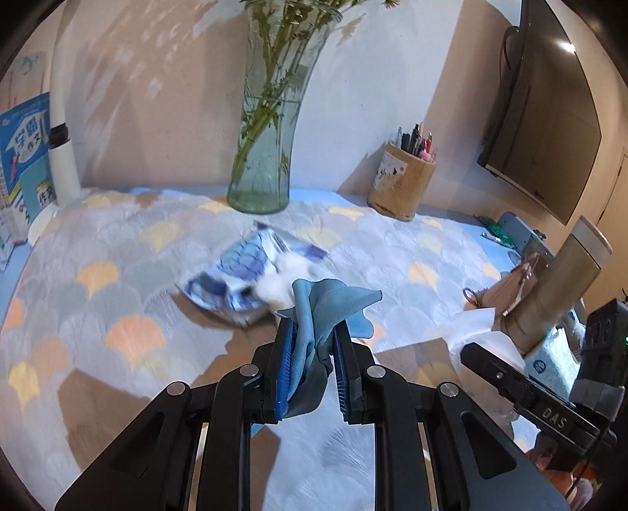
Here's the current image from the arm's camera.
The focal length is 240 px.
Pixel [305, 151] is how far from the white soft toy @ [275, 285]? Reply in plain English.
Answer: ~28.2 cm
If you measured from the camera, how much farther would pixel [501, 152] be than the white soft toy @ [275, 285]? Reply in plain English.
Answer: Pixel [501, 152] is farther by 15.1 cm.
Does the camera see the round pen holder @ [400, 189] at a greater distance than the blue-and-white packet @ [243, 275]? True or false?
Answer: true
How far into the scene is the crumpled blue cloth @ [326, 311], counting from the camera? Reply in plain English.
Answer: I'd estimate 11.3 cm.
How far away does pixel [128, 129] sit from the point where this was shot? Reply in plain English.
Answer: Looks like 25.3 cm.
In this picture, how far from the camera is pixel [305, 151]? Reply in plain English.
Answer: Its depth is about 37.2 cm.
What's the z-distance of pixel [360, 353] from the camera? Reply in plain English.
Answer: 8.7 cm or so.
